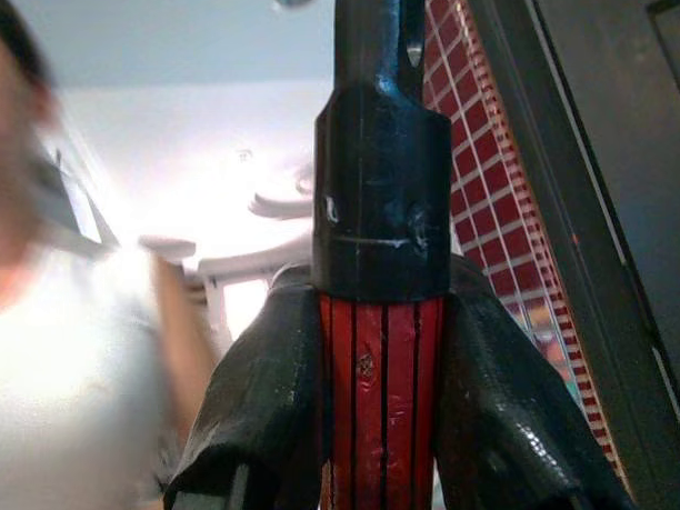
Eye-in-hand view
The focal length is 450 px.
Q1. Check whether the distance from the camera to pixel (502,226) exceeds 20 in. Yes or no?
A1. yes

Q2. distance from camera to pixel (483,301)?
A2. 2.8 in

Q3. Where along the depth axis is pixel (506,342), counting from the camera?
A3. 2.5 in

